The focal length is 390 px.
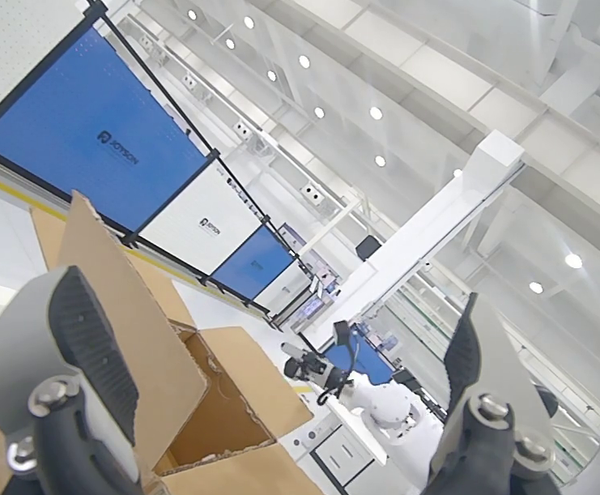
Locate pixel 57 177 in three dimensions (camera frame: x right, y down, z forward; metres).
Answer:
(-1.710, -0.506, 2.648)

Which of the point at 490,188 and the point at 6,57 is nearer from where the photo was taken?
the point at 6,57

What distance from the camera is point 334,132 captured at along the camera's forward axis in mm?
7508

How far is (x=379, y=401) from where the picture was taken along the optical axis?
28.27 inches

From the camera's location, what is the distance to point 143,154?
3.01 meters

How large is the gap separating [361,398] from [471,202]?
15.793ft

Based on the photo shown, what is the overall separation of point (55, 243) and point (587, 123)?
219.42 inches

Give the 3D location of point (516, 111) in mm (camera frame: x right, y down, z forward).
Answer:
(2588, -1632, 4837)

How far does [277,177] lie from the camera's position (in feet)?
23.75

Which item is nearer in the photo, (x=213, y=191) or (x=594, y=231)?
(x=213, y=191)

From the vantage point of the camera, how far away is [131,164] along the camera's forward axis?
300.0 cm

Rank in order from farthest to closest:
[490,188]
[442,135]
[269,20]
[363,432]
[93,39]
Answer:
[269,20], [442,135], [490,188], [93,39], [363,432]

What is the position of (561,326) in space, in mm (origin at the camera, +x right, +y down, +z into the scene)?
(4329, 1314, 6426)

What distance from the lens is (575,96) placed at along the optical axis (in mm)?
4346

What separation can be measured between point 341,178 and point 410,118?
174.6 cm

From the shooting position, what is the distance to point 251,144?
7168mm

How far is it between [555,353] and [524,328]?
2.002ft

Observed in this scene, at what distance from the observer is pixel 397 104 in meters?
6.07

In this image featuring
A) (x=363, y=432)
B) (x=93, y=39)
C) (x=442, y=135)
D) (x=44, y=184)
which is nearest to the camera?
(x=363, y=432)

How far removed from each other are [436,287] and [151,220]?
208.62 inches

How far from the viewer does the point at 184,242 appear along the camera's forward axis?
402.7cm

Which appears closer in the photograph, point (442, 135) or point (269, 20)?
point (442, 135)

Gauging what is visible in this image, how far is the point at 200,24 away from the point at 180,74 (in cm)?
124.6
